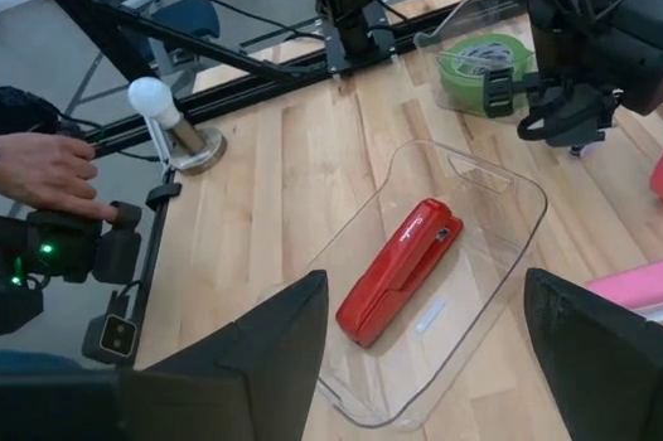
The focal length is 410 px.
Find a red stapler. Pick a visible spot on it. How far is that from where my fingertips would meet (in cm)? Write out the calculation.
Where the fingertips would meet: pixel (430, 286), depth ≈ 10.9 cm
Red stapler: pixel (412, 252), depth ≈ 42.0 cm
Forward = object depth − fingertip depth = 42.0 − 10.9 = 31.1 cm
Right of the fingertips ≈ 1.2 cm
Down from the fingertips ≈ 1.8 cm
Distance = √(forward² + right² + down²) = √(31.1² + 1.2² + 1.8²) = 31.2 cm
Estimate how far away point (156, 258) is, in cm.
59.0
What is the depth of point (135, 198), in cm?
70.1
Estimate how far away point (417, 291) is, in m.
0.45
